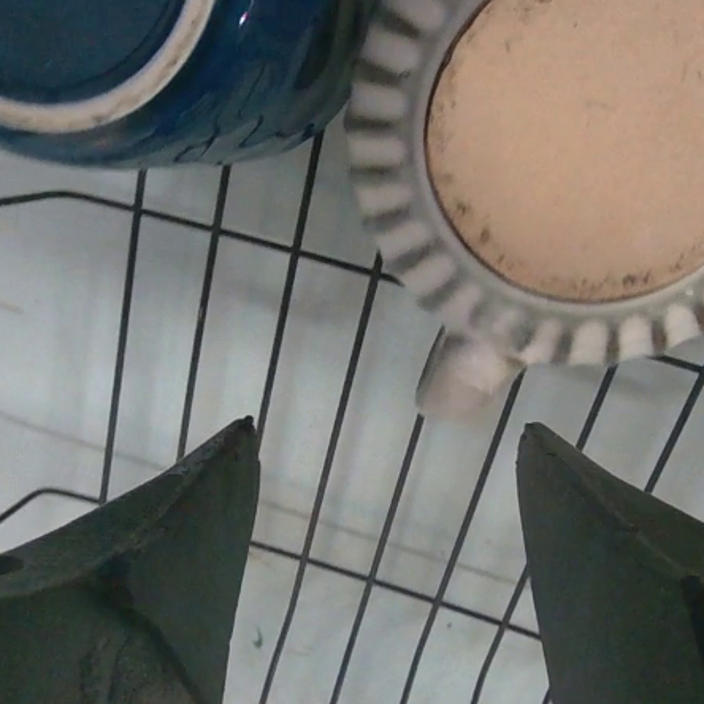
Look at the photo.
Prompt: Without touching the camera, which way should the dark blue cup be moved sideways so that it's centred horizontally in the frame?
Response: Right.

Prompt: After a forward step of 7.4 centimeters, would the gripper's fingertips sit beyond the dark blue cup? (Y/N)
Response: Y.

